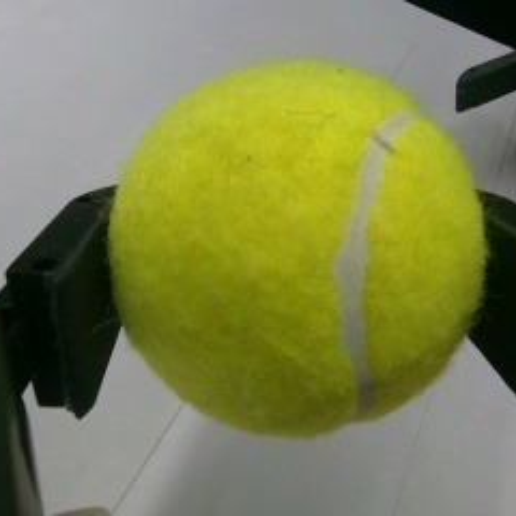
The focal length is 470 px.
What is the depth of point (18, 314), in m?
0.075
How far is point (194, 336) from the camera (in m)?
0.060
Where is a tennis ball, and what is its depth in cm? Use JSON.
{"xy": [297, 252], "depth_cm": 5.4}
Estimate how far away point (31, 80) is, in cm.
27.1
